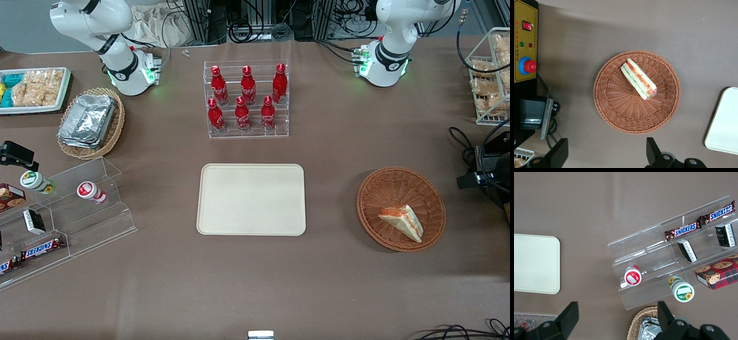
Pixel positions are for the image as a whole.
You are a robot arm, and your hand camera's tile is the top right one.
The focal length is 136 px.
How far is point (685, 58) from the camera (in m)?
0.48
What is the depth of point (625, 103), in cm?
51.0
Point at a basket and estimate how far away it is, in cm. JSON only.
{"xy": [619, 116], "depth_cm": 52.1}
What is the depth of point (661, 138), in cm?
55.5
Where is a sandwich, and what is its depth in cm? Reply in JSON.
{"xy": [639, 79], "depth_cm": 40.5}
